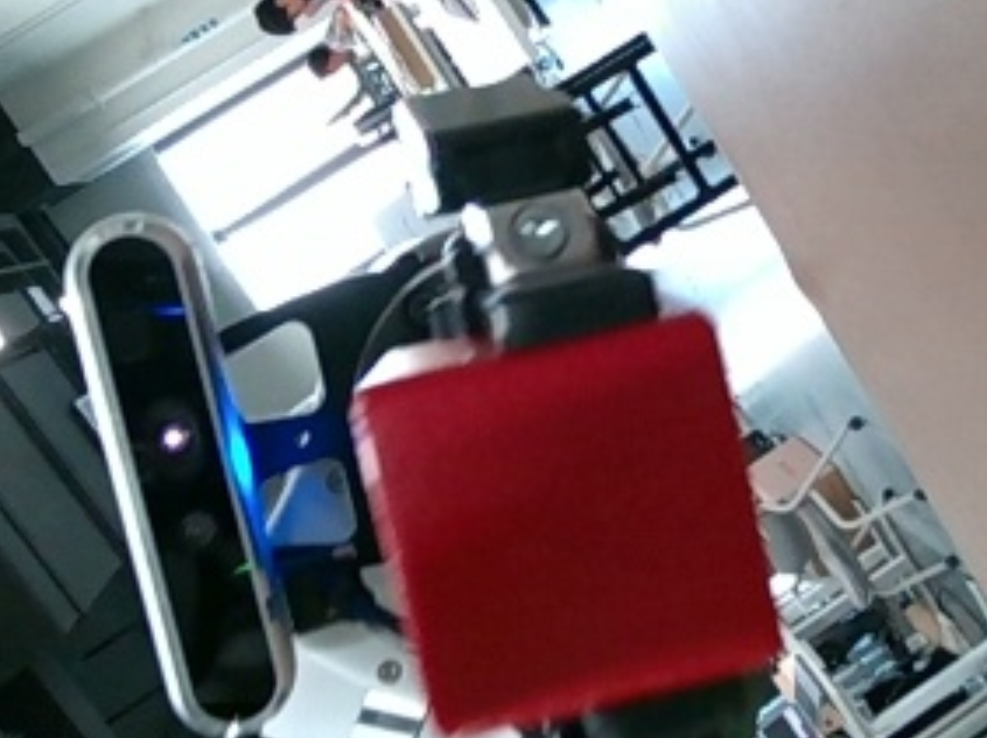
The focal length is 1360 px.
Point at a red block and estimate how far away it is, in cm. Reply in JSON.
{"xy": [565, 508], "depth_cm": 26.8}
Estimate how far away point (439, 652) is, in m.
0.263
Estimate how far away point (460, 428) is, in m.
0.264
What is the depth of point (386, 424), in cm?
26.2
